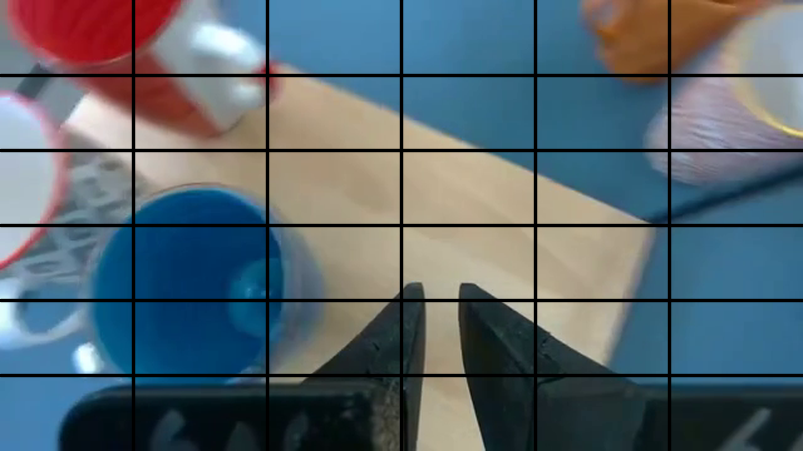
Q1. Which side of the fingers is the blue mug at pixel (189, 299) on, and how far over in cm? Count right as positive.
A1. -12.6

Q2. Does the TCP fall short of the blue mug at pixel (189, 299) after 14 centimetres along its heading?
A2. No.

